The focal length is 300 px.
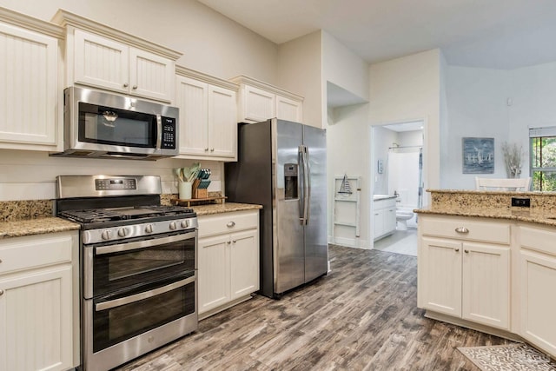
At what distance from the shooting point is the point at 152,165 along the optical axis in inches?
110

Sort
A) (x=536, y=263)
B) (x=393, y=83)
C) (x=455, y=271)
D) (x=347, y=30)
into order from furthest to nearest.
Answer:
1. (x=393, y=83)
2. (x=347, y=30)
3. (x=455, y=271)
4. (x=536, y=263)

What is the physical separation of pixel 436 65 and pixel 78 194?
4.72 meters

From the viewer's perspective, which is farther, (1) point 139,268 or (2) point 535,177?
(2) point 535,177

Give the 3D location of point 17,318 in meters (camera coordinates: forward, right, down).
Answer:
(1.61, -1.38, 0.71)

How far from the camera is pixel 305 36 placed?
404 cm

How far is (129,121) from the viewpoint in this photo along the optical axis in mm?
2287

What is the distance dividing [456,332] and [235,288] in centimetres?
184

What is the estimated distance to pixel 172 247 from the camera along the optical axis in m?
2.21

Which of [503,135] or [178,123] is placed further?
[503,135]

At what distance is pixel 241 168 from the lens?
10.8 feet

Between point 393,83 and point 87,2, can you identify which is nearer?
point 87,2

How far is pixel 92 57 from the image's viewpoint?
212 cm

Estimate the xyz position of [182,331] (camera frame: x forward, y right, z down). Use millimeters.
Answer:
(2240, -708, 1077)

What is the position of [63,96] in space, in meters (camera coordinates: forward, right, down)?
(2.04, -1.44, -0.60)

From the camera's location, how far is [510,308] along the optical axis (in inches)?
86.0

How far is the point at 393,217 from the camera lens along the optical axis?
6250 mm

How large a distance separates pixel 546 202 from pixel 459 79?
3.63 m

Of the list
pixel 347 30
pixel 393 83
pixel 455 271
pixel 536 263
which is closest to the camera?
pixel 536 263

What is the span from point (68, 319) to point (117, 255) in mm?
424

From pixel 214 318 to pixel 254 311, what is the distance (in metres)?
0.37

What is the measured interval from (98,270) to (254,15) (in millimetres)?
3137

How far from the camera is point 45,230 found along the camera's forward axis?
5.47 ft
